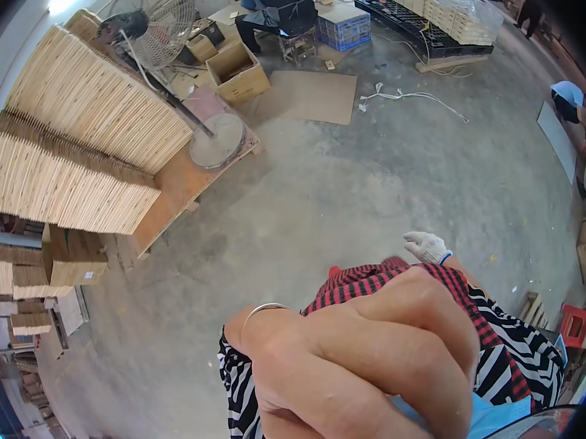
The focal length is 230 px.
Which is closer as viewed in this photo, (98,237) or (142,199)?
(142,199)

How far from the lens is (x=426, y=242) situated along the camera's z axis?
0.476m

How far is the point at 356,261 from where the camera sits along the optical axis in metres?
1.314

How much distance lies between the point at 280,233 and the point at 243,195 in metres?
0.368

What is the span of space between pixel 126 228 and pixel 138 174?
17.35 inches

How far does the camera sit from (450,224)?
3.920 feet

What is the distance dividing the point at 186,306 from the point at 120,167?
1.101 m

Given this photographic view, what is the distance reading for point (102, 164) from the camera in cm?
99.7

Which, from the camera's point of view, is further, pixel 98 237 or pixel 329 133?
pixel 98 237

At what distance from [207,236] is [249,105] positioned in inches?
42.56

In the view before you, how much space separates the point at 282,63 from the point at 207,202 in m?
1.342

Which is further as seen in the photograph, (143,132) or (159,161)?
(159,161)

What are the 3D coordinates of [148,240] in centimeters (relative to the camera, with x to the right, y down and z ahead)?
(-112.2, 15.3, 148.6)

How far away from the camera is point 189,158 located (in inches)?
57.21

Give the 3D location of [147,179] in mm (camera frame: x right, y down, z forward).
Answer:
(-1094, -323, 1439)

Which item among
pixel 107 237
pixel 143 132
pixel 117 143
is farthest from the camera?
pixel 107 237

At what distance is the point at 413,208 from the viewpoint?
1.240 meters

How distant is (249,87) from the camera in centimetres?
150.9

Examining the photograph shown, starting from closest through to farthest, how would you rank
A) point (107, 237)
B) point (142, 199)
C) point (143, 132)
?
point (143, 132) < point (142, 199) < point (107, 237)

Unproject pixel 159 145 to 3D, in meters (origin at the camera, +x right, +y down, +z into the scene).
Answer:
(-0.948, -0.554, 1.360)

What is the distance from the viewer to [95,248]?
174.0 centimetres

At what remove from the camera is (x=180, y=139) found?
145.0cm

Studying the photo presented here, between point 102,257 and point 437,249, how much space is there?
268.1 centimetres
